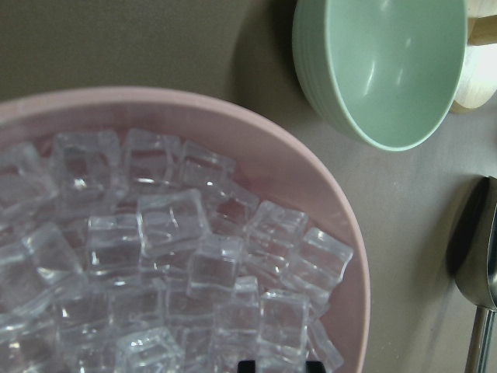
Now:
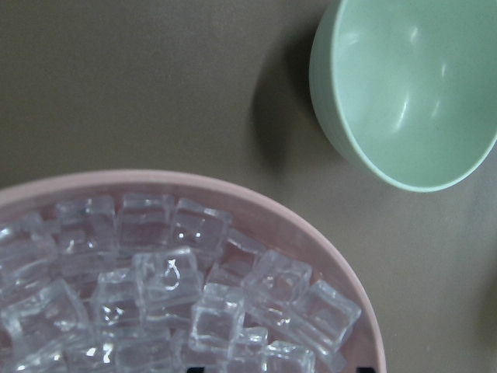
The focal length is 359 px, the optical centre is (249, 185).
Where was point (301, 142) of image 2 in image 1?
[277, 99]
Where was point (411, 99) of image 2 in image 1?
[376, 67]
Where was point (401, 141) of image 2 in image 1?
[366, 106]
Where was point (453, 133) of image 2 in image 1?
[413, 101]
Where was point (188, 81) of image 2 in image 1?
[171, 21]
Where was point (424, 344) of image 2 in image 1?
[369, 297]
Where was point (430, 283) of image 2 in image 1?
[377, 242]
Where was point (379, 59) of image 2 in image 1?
[351, 25]
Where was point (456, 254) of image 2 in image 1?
[399, 216]
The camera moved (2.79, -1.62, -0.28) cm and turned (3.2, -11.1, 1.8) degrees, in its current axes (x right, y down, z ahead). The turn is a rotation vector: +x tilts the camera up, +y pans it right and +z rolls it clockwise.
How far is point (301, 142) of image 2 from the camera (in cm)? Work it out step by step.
Match in image 1: (277, 99)
Lens distortion: small
With the camera's turn undone = (277, 99) rotated by (-3.2, 11.1, -1.8) degrees = (346, 116)
Parallax in x = 346 - 301 = 45 px
Pixels from centre = 346 - 249 = 97 px
Depth = (focal length × move right - pixels from centre × move ahead) / parallax = (359 × 2.79 - 97 × (-0.28)) / 45 = (1001.61 - (-27.16)) / 45 = 1028.77 / 45 = 22.9 cm
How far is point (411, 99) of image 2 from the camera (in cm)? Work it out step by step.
Match in image 1: (376, 67)
Lens distortion: small
With the camera's turn undone = (376, 67) rotated by (-3.2, 11.1, -1.8) degrees = (454, 74)
Parallax in x = 454 - 411 = 43 px
Pixels from centre = 454 - 249 = 205 px
Depth = (focal length × move right - pixels from centre × move ahead) / parallax = (359 × 2.79 - 205 × (-0.28)) / 43 = (1001.61 - (-57.4)) / 43 = 1059.01 / 43 = 24.6 cm
